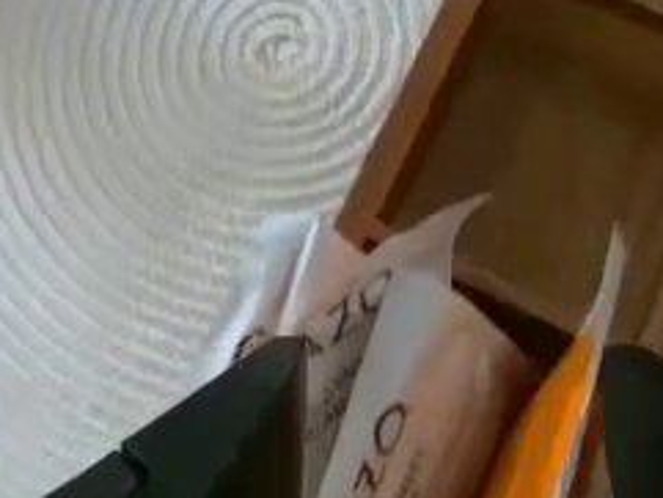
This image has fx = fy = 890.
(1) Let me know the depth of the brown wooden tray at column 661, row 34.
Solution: ~20.7 cm
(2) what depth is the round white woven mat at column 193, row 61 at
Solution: ~26.1 cm
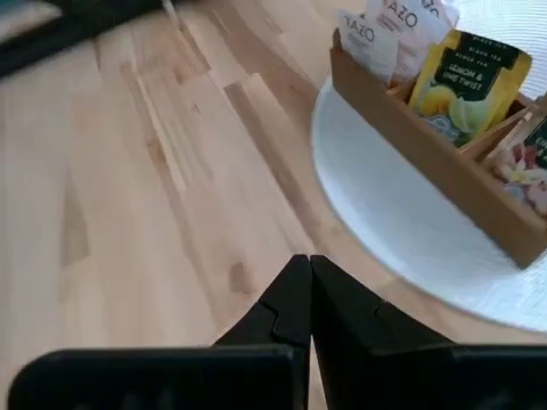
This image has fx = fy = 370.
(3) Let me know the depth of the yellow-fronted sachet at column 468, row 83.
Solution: ~27.5 cm
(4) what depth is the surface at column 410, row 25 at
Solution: ~28.9 cm
